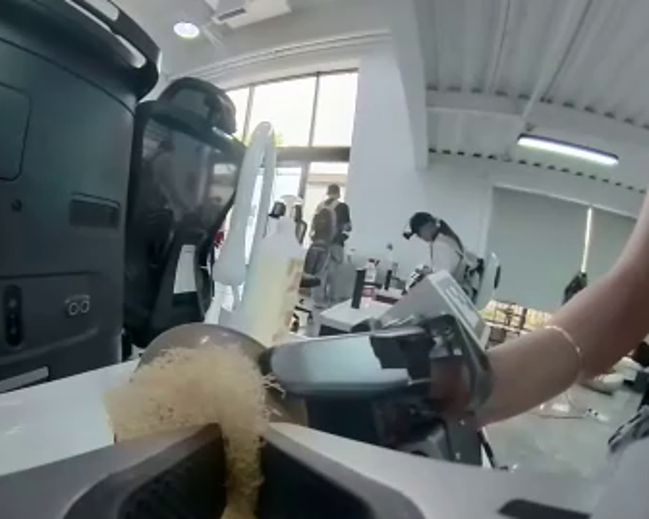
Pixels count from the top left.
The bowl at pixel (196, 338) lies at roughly 0.14 m from the camera.
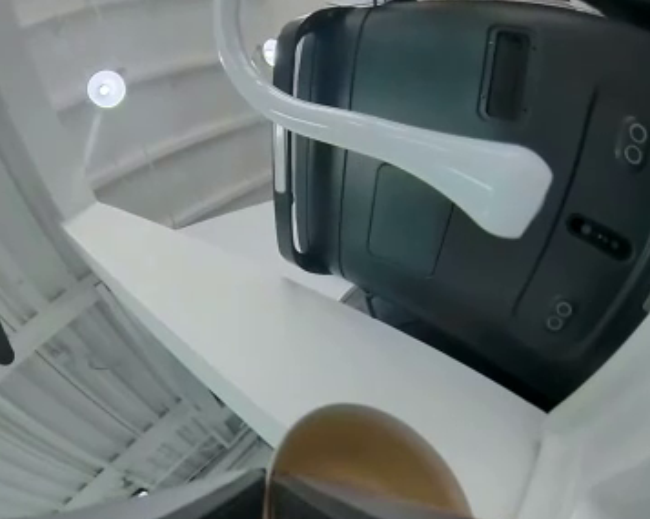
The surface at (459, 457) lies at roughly 0.27 m from the camera.
